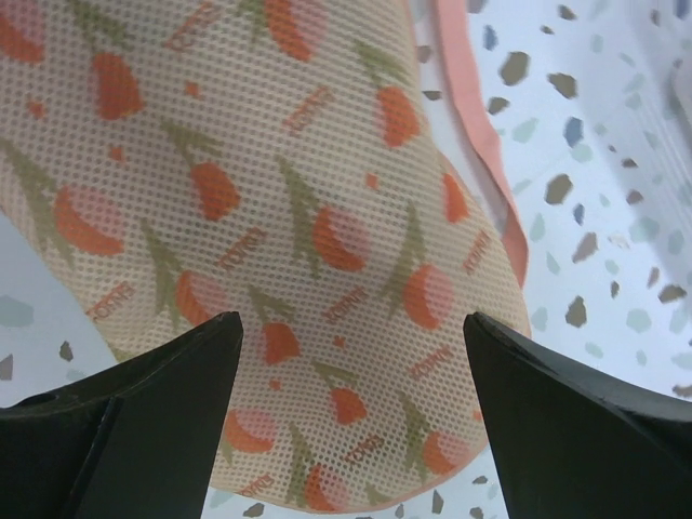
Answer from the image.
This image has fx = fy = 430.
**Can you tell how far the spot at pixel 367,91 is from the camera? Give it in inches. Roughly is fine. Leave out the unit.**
6

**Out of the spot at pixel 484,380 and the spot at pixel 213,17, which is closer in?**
spot at pixel 484,380

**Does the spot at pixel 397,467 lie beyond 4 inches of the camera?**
yes

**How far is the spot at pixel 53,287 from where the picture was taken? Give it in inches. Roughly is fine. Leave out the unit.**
8

